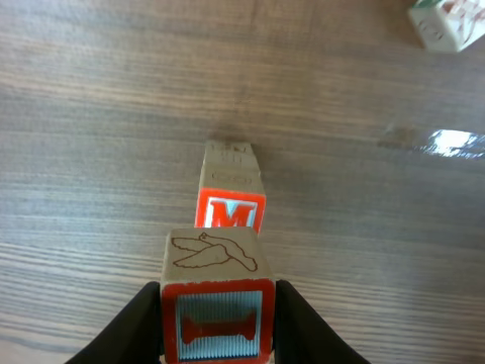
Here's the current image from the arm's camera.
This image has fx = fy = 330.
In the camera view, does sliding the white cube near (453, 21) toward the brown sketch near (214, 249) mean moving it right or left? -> left
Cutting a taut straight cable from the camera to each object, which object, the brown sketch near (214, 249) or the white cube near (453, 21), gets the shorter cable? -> the brown sketch
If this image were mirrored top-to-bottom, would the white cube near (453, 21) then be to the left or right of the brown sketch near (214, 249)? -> right
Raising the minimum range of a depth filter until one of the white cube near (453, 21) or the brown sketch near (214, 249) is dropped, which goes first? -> the brown sketch
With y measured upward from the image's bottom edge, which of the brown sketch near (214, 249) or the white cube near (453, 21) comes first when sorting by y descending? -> the white cube
